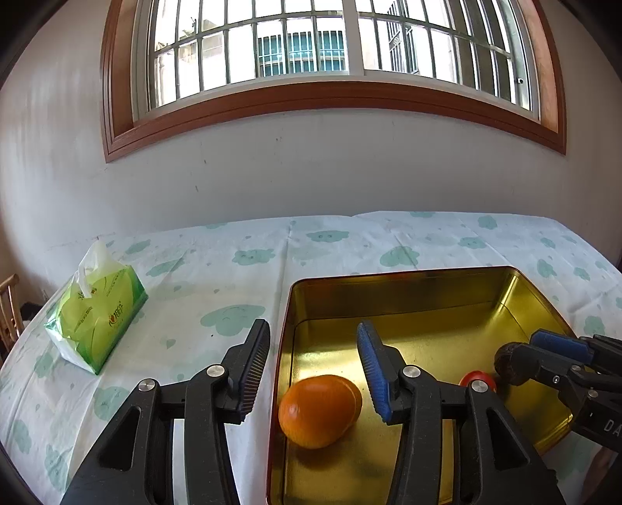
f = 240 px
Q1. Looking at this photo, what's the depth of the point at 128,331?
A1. I'd say 20.7cm.

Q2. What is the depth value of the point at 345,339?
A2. I'd estimate 20.0cm.

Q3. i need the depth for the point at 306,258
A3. Roughly 32.5cm.

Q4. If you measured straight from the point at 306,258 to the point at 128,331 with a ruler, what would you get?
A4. Around 25.1cm, point to point.

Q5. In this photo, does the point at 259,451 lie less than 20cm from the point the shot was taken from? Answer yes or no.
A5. Yes.

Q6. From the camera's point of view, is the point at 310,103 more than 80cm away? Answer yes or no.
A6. No.

